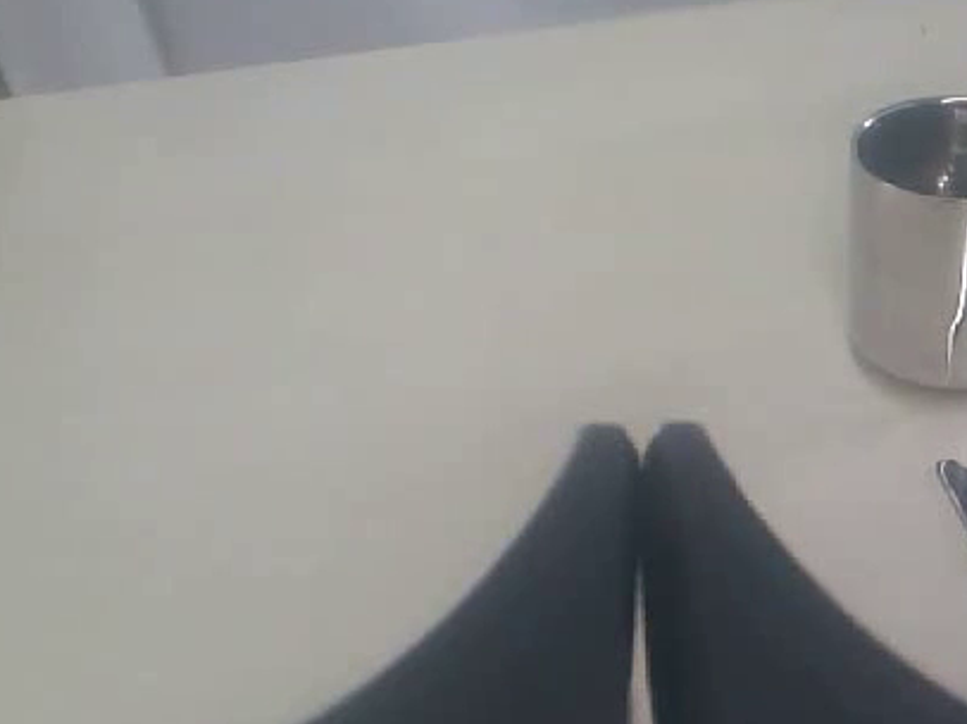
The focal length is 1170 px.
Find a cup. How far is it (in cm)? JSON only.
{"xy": [946, 248], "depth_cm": 34.4}
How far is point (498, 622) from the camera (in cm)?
7.7
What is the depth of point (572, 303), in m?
0.439
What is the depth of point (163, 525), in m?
0.359
